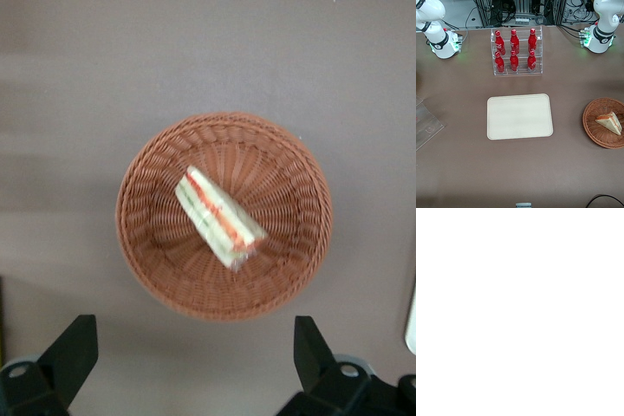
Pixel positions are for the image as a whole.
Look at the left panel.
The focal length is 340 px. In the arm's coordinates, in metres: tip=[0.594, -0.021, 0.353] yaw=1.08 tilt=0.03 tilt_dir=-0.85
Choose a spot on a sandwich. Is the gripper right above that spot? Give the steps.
Sandwich: at (219, 217)
Spot straight below the gripper: (214, 214)
Gap right in the picture: about 0.006 m
Gap up in the picture: about -0.003 m
Picture right, in the arm's axes = (cos(yaw), sin(yaw)) = (cos(1.08), sin(1.08)) = (0.471, 0.882)
Picture up, in the arm's axes = (-sin(yaw), cos(yaw)) = (-0.882, 0.471)
Move = gap right * picture right + gap up * picture up = 0.006 * (0.471, 0.882) + (-0.003) * (-0.882, 0.471) = (0.005, 0.004) m
Goal = tip + move = (0.594, -0.021) + (0.005, 0.004) = (0.599, -0.017) m
Distance to move = sqrt(0.005^2 + 0.004^2) = 0.006 m
Lined up (within 0.02 m)? 0.006 < 0.02, so yes
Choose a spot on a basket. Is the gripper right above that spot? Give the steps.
Basket: at (151, 260)
Spot straight below the gripper: (214, 214)
Gap right in the picture: about -0.096 m
Gap up in the picture: about -0.082 m
Picture right, in the arm's axes = (cos(yaw), sin(yaw)) = (cos(1.08), sin(1.08)) = (0.471, 0.882)
Picture up, in the arm's axes = (-sin(yaw), cos(yaw)) = (-0.882, 0.471)
Move = gap right * picture right + gap up * picture up = -0.096 * (0.471, 0.882) + (-0.082) * (-0.882, 0.471) = (0.027, -0.123) m
Goal = tip + move = (0.594, -0.021) + (0.027, -0.123) = (0.621, -0.144) m
Distance to move = sqrt(0.027^2 + (-0.123)^2) = 0.126 m
Lined up (within 0.02 m)? 0.126 >= 0.02, so no
